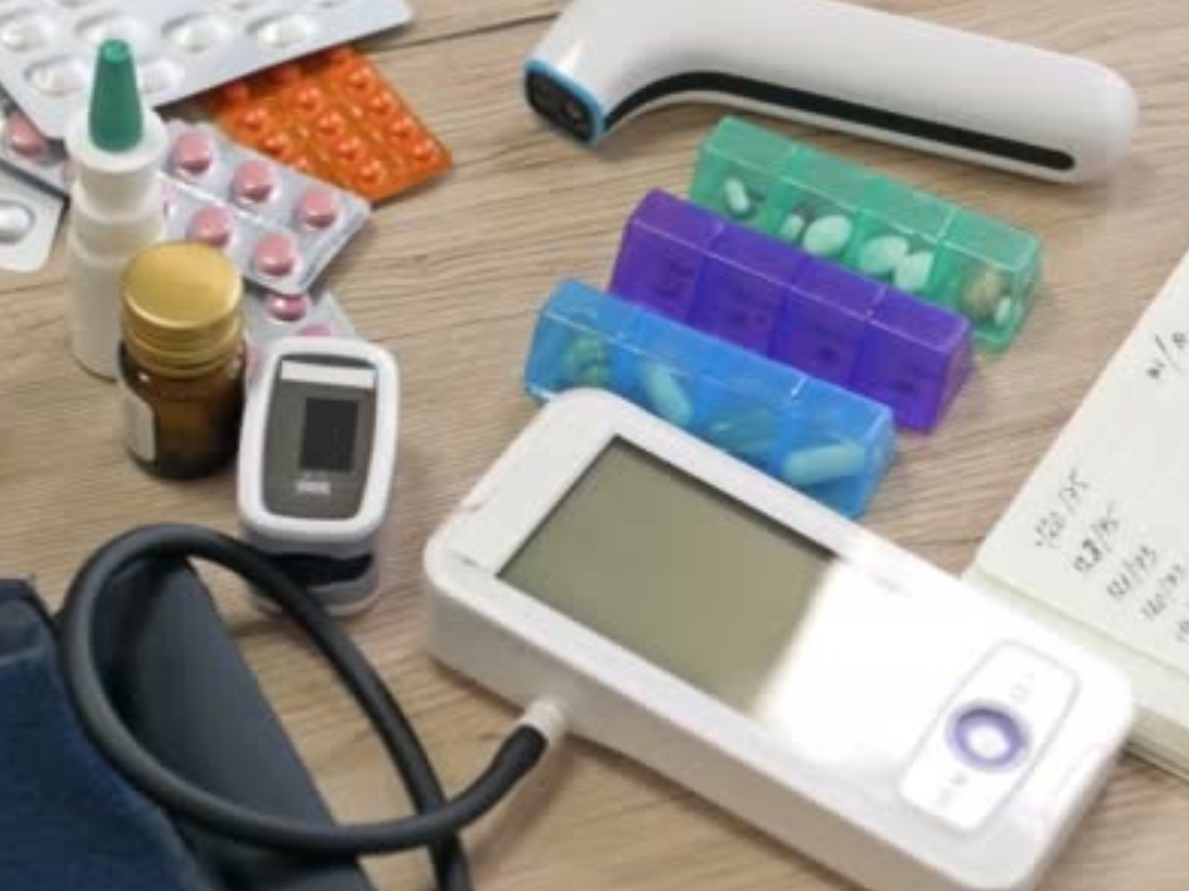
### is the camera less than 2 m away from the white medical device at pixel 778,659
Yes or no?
Yes.

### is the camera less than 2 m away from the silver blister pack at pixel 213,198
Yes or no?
Yes.

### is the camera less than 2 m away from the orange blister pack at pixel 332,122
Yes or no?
Yes.

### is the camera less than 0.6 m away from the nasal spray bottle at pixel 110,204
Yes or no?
No.

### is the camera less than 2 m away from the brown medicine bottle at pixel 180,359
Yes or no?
Yes.

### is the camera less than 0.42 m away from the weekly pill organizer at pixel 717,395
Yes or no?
No.

